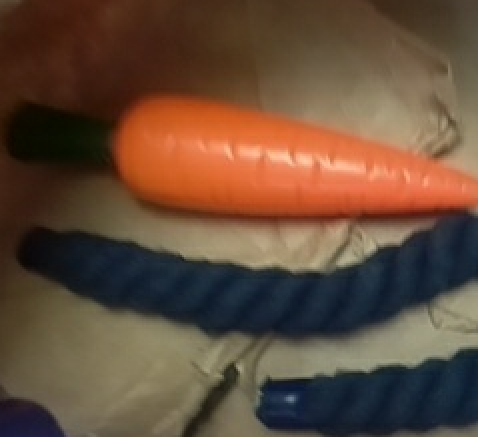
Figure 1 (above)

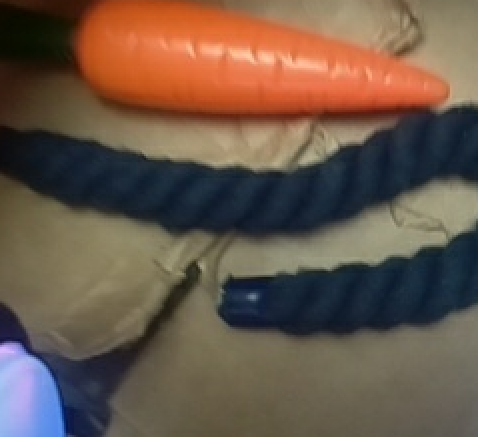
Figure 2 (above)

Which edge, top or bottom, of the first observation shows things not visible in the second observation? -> top
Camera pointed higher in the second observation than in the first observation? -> no
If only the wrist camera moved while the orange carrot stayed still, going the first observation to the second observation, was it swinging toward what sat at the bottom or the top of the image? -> the bottom
